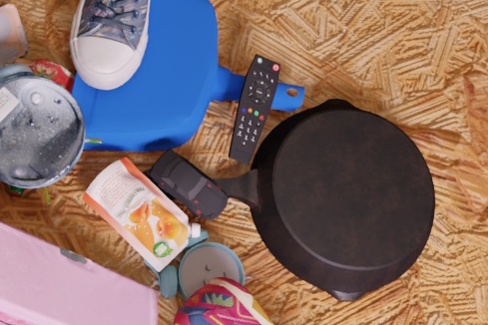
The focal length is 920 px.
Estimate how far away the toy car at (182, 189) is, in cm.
100.1
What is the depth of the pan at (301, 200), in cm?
104.7
